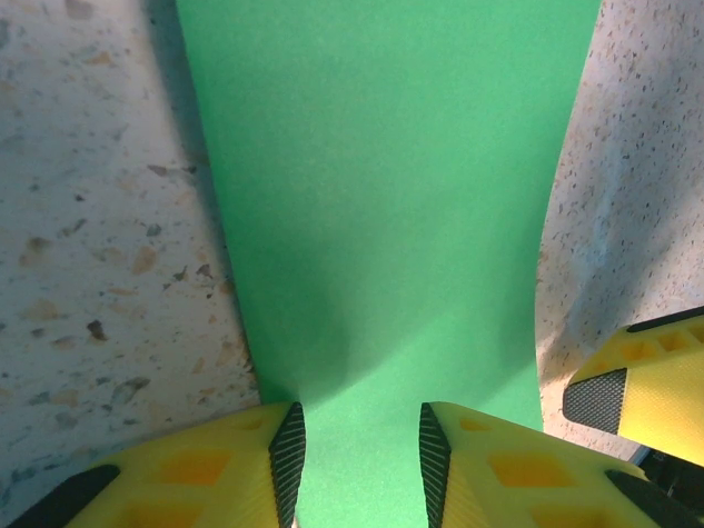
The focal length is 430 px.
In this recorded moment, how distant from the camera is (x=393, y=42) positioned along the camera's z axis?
0.08 meters

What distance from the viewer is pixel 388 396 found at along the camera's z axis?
0.11 meters

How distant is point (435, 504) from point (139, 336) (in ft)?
0.20

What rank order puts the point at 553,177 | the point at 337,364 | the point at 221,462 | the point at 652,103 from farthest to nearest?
the point at 652,103, the point at 553,177, the point at 337,364, the point at 221,462

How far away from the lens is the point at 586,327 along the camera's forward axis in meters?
0.18

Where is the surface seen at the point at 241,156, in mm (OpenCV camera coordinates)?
(-18, -17, 69)

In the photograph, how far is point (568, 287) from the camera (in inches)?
6.11

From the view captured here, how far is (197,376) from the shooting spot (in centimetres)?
7.6

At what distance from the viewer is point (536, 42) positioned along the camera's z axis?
0.10 meters

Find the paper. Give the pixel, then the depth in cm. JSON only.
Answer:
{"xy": [387, 197], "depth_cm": 9.1}

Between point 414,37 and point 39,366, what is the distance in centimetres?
8.4

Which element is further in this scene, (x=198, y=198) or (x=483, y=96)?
(x=483, y=96)

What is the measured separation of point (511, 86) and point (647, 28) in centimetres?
7.1

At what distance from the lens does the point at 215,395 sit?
0.08 m

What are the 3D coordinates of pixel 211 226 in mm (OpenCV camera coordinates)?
(-23, -6, 70)

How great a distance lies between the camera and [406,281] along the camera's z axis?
102 millimetres

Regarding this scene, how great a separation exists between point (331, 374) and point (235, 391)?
22 mm

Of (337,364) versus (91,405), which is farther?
(337,364)
